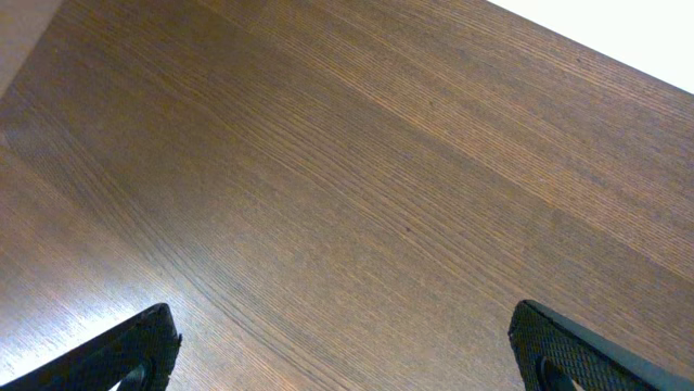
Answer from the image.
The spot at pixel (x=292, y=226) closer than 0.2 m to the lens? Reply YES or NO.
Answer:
NO
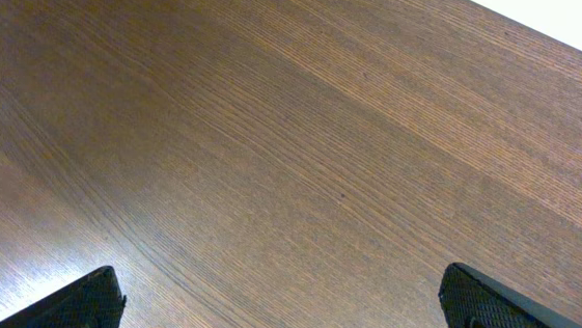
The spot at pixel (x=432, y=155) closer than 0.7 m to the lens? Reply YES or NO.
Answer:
YES
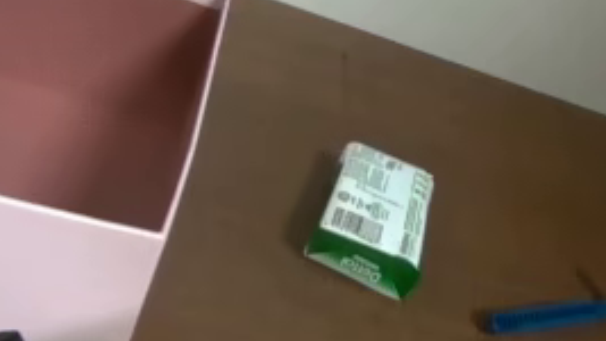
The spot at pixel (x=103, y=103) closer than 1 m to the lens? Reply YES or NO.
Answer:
YES
